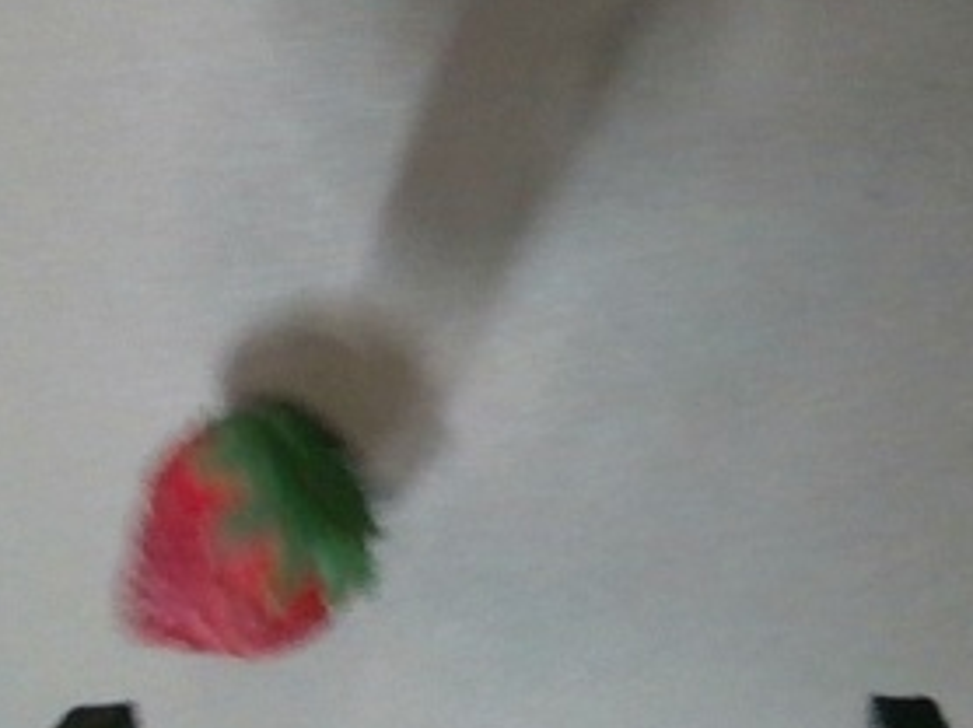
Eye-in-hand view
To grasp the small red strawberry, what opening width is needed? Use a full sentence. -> To grasp the small red strawberry, the gripper must open about 3.2 cm.
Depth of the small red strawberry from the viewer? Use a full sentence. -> The distance between the camera and the small red strawberry comes out to 18.7 cm.
